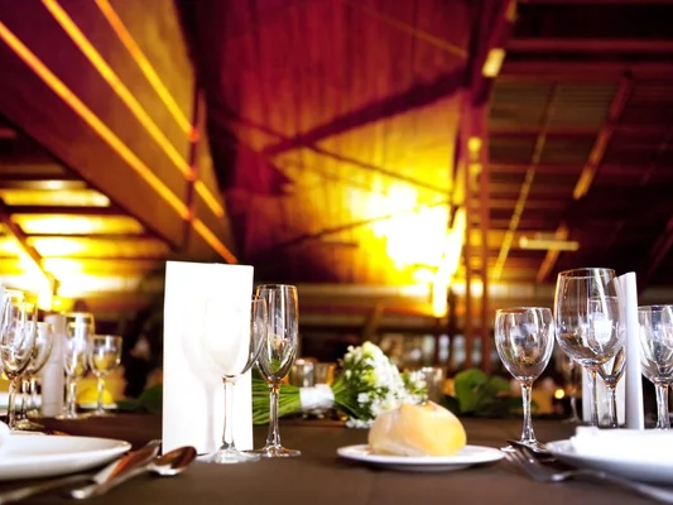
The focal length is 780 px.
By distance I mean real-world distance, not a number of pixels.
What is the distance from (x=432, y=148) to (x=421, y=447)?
6.07m

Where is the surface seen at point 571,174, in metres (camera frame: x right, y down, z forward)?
(2.33, -0.77, 7.76)

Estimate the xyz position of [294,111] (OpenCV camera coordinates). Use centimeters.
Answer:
(-33, -110, 613)

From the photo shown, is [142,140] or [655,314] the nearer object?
[655,314]

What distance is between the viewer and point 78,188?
4.49 m

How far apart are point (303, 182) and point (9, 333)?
19.5 ft

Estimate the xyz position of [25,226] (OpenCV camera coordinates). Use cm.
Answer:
(-199, -17, 502)

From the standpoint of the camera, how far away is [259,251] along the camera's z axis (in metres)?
8.07

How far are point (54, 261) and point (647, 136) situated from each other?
5.13 meters

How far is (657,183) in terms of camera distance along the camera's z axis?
7.95 meters

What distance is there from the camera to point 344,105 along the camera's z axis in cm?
606

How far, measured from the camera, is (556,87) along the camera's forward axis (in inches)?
243

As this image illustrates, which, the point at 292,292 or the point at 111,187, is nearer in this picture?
the point at 292,292

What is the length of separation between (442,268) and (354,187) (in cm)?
189

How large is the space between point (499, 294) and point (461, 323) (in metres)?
1.43

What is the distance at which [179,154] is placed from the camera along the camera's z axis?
5.90m

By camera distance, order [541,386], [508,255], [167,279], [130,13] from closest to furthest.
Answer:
[167,279] → [130,13] → [541,386] → [508,255]

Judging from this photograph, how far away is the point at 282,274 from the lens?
8.64m

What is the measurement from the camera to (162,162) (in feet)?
18.1

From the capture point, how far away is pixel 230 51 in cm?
548

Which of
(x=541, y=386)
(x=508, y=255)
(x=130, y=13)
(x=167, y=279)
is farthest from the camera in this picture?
(x=508, y=255)

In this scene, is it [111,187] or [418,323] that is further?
[418,323]

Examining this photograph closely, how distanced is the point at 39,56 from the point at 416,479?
10.8 ft
